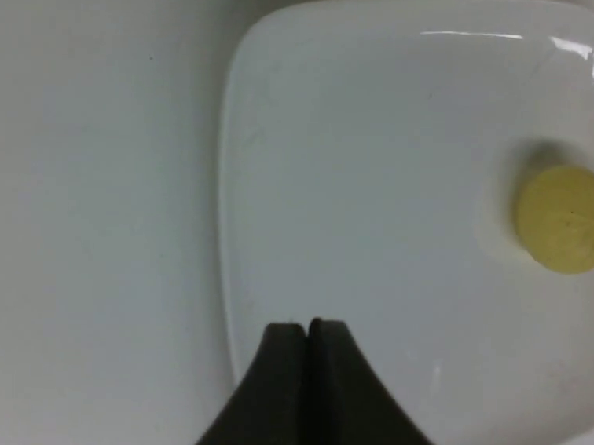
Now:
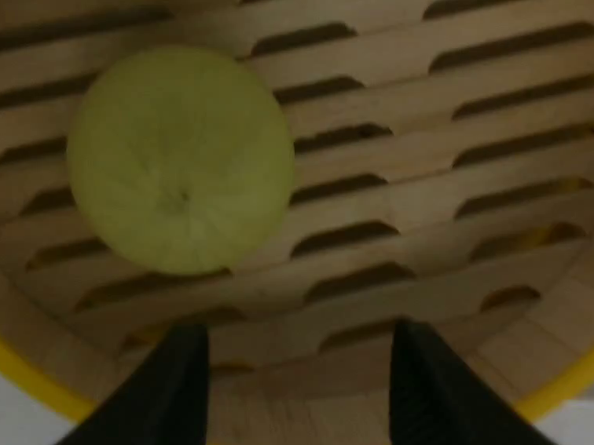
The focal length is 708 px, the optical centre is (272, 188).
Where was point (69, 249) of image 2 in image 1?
out of view
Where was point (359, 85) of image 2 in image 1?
out of view
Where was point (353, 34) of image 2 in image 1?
out of view
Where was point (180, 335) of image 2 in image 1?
on the gripper
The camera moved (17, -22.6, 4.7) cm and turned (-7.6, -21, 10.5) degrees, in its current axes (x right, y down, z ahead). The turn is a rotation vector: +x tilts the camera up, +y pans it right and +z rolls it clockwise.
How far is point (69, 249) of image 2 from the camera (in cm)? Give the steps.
Match in image 1: out of view, so can't triangulate
Depth: about 19.1 cm
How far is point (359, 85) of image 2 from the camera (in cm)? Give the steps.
Match in image 1: out of view, so can't triangulate
Depth: about 20.5 cm
